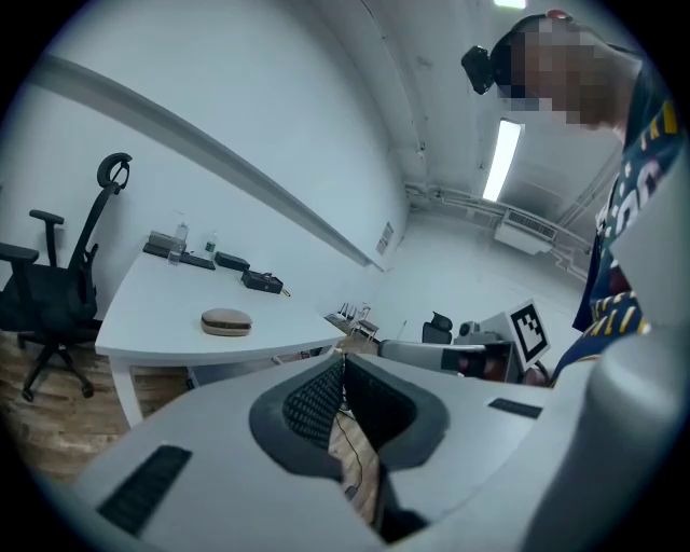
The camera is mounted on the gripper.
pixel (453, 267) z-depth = 2.78 m.
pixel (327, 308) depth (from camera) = 2.54 m.
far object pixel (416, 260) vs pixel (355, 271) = Pixel (416, 260).
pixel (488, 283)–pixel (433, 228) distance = 1.56 m.
